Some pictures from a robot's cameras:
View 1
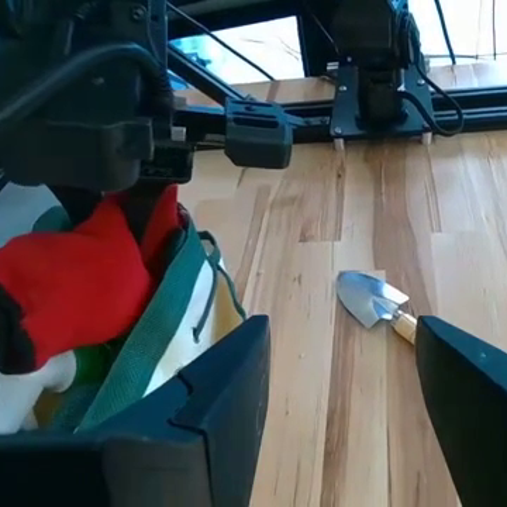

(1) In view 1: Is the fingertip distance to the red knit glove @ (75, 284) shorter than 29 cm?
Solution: yes
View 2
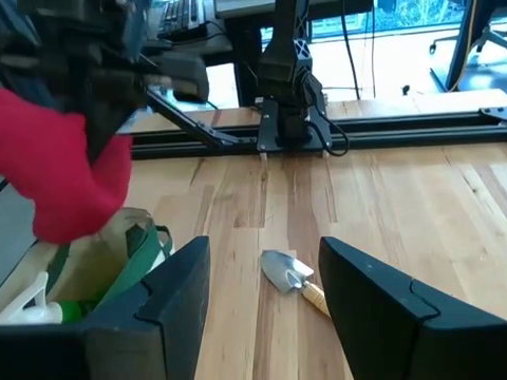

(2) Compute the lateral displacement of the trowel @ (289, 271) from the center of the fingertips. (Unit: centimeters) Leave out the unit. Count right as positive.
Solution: 5.1
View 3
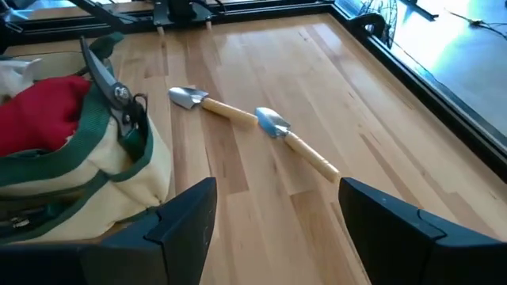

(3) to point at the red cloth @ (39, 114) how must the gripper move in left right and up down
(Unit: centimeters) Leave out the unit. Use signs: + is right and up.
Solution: -16.7, 1.1
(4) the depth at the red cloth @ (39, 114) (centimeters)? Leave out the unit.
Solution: 18.1
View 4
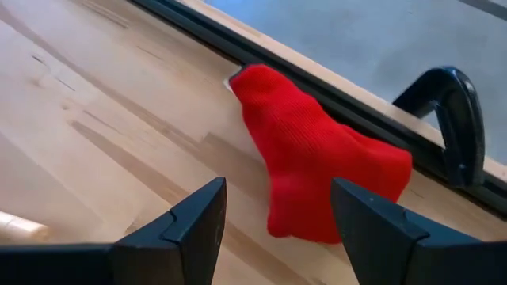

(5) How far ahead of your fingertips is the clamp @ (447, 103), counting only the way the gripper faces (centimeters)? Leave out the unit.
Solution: 9.7
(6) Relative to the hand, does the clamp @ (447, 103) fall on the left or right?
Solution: right
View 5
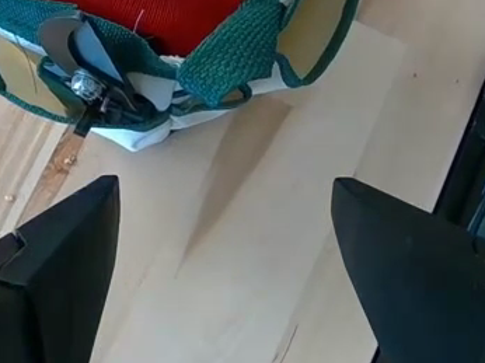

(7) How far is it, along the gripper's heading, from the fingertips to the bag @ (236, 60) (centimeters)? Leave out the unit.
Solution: 3.3
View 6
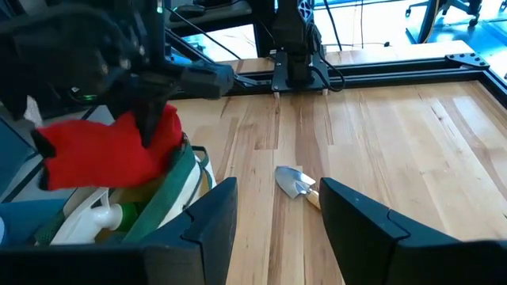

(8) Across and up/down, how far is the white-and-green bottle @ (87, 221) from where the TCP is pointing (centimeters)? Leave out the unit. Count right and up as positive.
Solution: -17.1, -9.8
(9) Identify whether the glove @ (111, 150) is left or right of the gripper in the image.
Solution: left
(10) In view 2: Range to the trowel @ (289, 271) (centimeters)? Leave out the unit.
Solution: 40.8
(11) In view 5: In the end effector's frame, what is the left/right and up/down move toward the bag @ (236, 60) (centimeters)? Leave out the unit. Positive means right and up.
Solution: 0.6, 2.6
